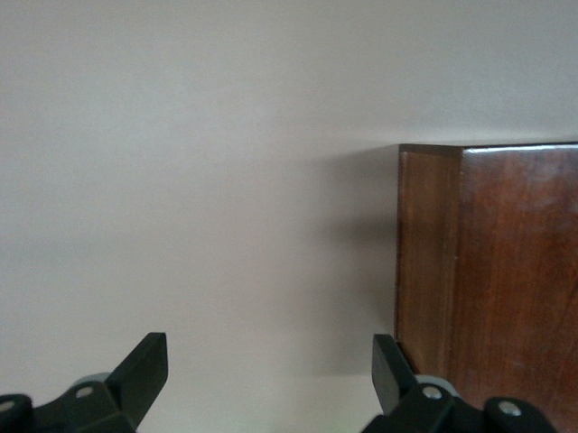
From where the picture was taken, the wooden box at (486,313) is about 37.3 centimeters away.
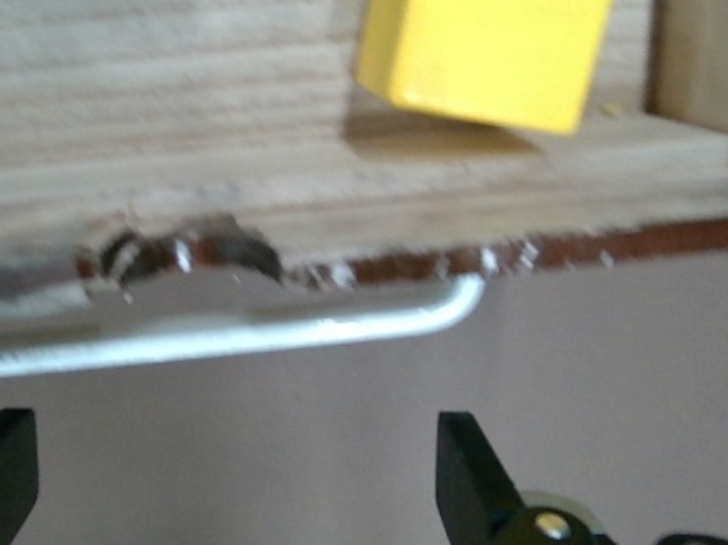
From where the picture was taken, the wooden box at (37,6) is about 19.8 centimeters away.
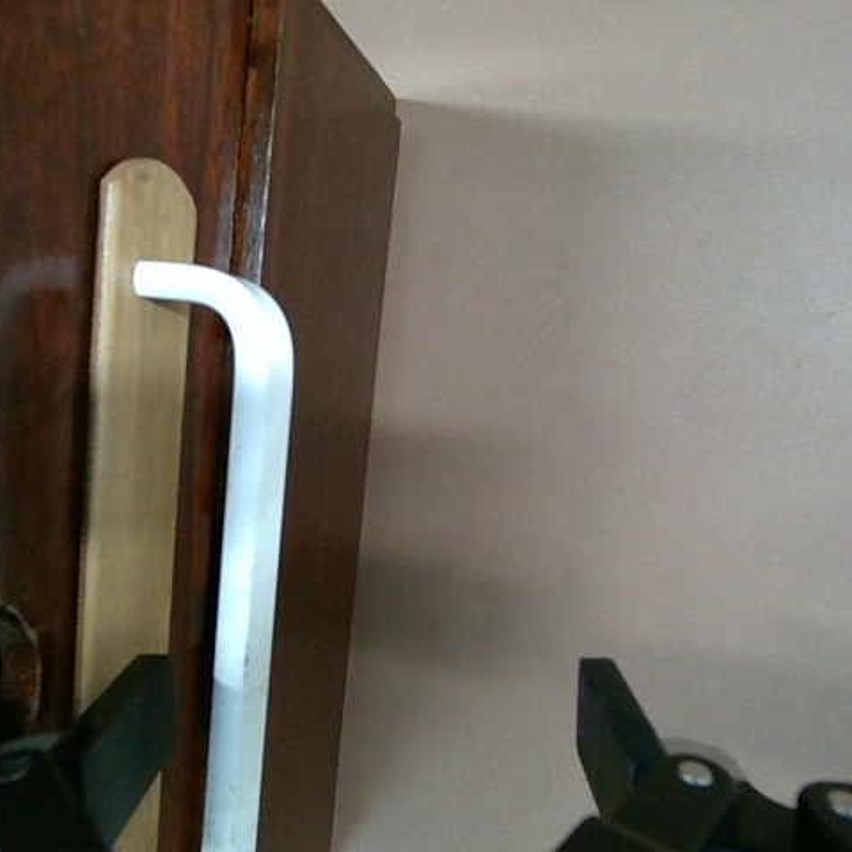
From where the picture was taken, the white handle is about 13.7 centimeters away.
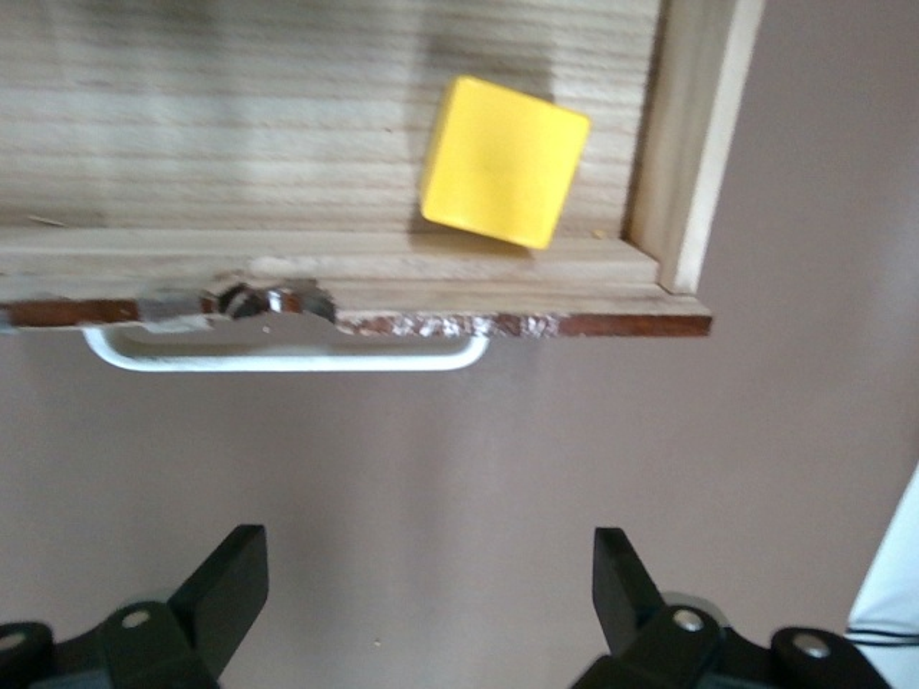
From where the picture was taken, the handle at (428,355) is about 24.6 centimeters away.
